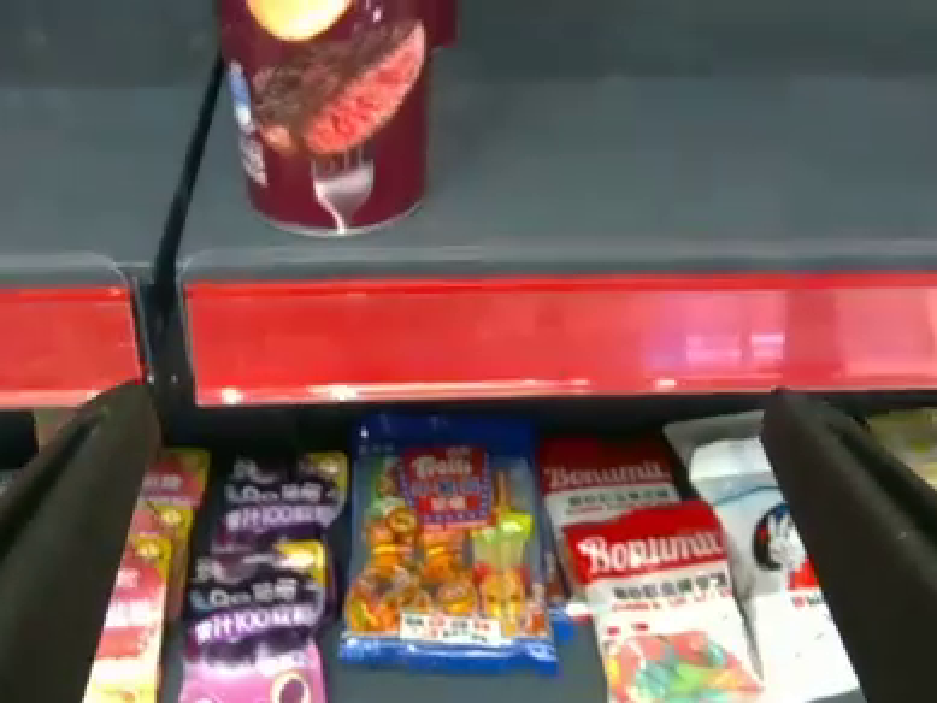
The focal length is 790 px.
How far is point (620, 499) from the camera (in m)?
0.664
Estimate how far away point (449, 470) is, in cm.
67.0
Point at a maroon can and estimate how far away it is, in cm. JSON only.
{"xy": [326, 56], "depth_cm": 22.4}
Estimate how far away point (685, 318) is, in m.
0.260
